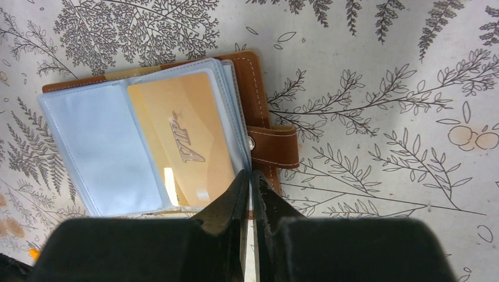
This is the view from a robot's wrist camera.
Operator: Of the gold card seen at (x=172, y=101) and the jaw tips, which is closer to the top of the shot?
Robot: The gold card seen at (x=172, y=101) is nearer the top of the shot than the jaw tips.
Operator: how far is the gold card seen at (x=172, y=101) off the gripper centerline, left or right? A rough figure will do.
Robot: From here, 4 centimetres left.
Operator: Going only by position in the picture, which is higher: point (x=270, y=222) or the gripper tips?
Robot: The gripper tips are higher in the picture.
